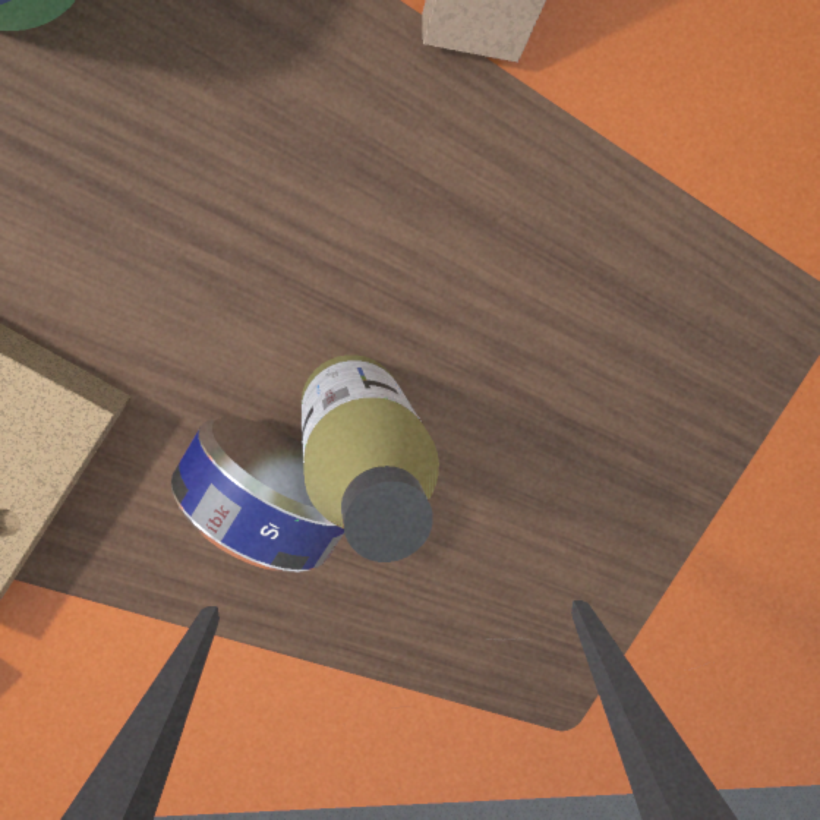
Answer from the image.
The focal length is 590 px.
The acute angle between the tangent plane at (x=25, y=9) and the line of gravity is 6 deg.
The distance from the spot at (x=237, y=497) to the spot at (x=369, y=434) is 2.7 in.
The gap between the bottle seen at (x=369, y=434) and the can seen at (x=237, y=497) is 0.2 in.
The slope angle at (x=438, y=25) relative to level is 55 deg.
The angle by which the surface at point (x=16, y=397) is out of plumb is 90 deg.
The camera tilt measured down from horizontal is 69 deg.
